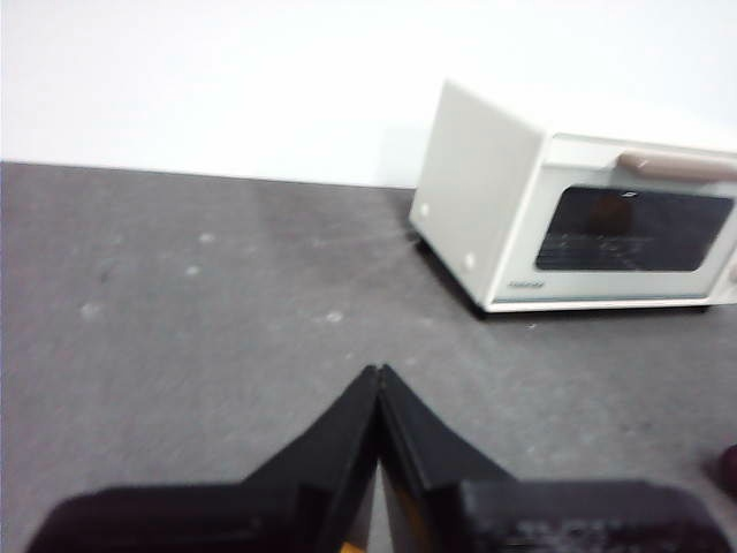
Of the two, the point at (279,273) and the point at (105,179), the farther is the point at (105,179).
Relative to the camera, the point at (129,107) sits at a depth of 65.6 cm.
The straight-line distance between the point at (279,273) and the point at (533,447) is 29.2 cm.
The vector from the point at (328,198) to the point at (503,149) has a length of 32.3 cm.
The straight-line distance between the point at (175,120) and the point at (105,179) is 11.5 cm.
